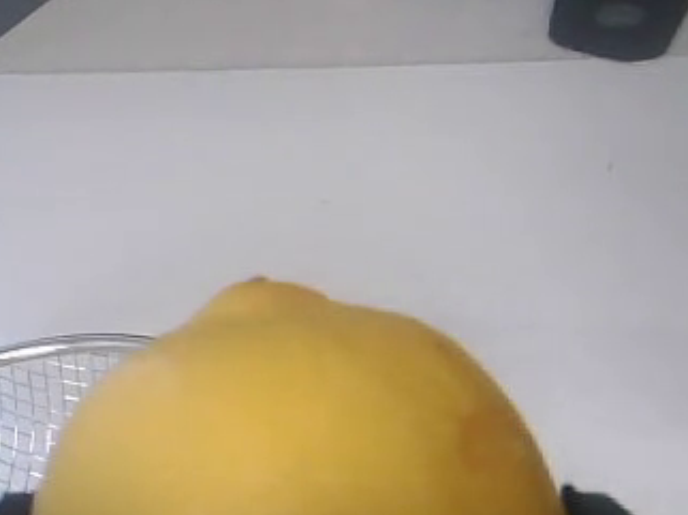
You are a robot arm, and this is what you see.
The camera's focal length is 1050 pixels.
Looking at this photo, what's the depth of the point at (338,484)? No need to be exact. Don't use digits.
Three inches
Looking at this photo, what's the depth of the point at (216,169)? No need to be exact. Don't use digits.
Twenty-four inches
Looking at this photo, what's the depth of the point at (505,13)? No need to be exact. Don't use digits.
Thirty inches
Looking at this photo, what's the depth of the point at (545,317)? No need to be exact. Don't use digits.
Eighteen inches
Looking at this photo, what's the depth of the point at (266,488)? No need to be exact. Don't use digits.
Three inches
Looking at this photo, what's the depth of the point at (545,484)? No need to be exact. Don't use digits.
Four inches
